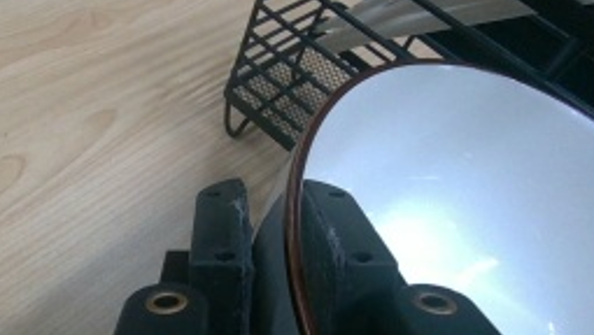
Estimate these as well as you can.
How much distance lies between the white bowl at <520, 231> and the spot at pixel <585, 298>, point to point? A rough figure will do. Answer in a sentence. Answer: It's about 3 cm.
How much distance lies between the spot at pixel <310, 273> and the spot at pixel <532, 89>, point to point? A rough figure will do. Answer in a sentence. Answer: It's about 13 cm.
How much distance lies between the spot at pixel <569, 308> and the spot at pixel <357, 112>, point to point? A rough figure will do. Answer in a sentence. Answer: It's about 10 cm.
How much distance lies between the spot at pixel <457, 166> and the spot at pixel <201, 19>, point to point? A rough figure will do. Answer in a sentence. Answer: It's about 18 cm.
